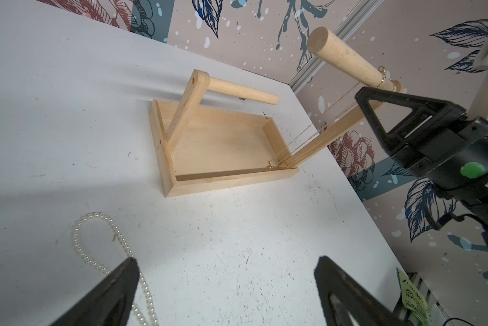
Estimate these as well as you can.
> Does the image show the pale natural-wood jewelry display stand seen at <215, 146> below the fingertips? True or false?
false
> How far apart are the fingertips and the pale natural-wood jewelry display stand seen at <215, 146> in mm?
approx. 289 millimeters
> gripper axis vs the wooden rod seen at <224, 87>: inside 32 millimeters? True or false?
false
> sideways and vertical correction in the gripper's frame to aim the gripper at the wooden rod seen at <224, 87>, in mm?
left by 2 millimeters, up by 61 millimeters
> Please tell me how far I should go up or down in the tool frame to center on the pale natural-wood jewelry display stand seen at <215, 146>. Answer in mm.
down by 57 millimeters
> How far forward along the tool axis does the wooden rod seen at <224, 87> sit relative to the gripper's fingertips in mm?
approx. 173 millimeters
